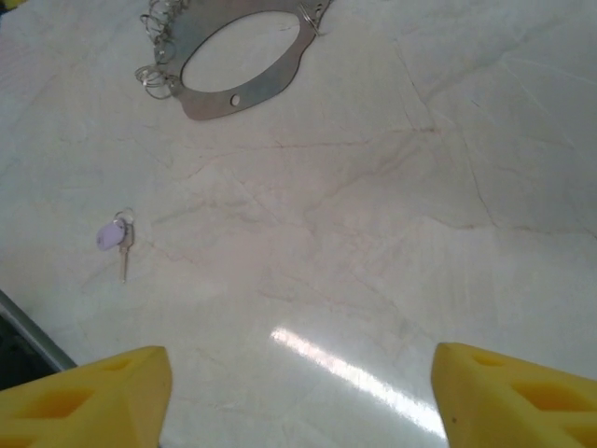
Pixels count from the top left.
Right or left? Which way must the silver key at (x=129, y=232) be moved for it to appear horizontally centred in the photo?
Right

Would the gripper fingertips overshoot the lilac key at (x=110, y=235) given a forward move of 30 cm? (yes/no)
Yes

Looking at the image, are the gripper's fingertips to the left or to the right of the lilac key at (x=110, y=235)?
Right

